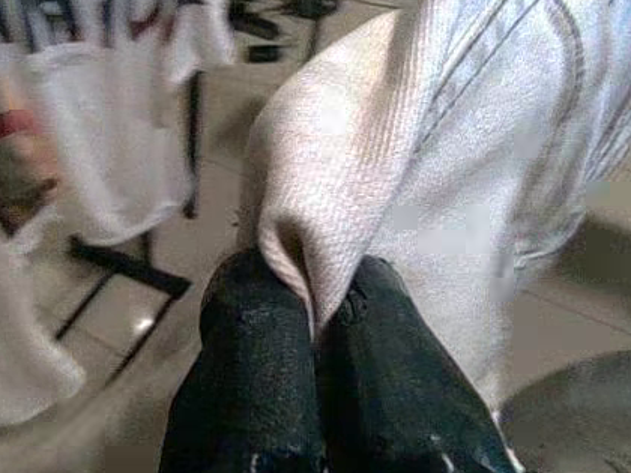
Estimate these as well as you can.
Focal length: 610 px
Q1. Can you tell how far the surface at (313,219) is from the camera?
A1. That's 3 in.

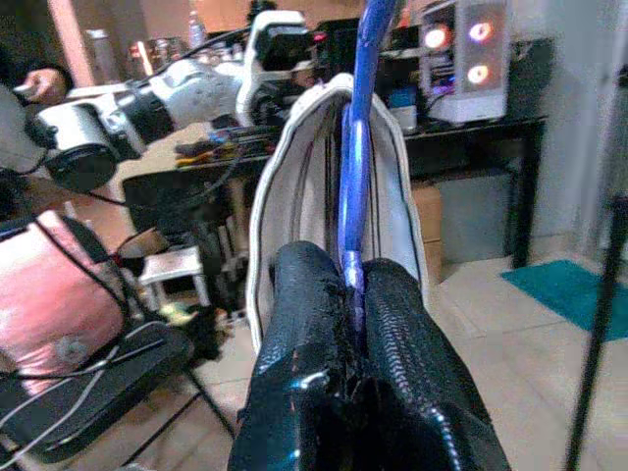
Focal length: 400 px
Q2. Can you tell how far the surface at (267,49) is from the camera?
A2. That's 16 in.

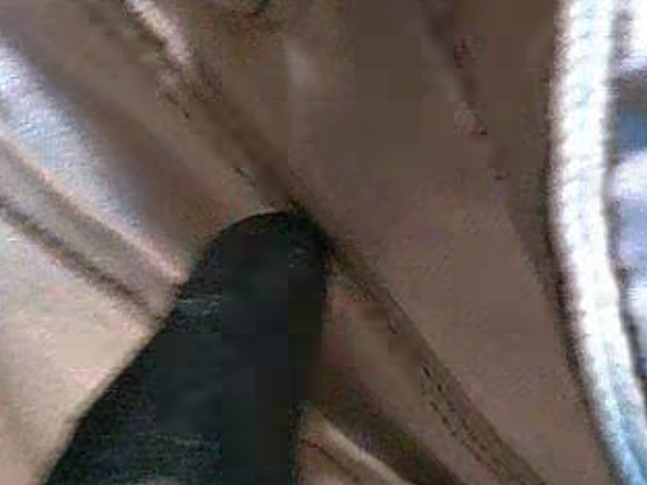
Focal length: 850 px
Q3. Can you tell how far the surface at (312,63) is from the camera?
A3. That's 4 in.

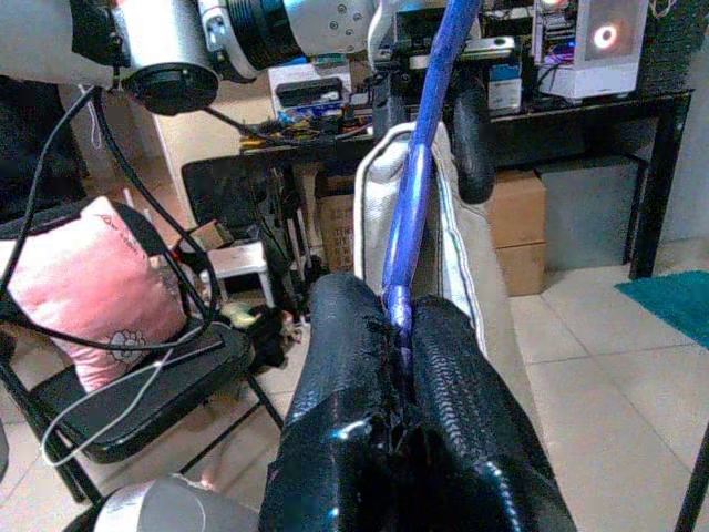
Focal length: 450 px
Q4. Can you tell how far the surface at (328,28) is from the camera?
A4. That's 11 in.

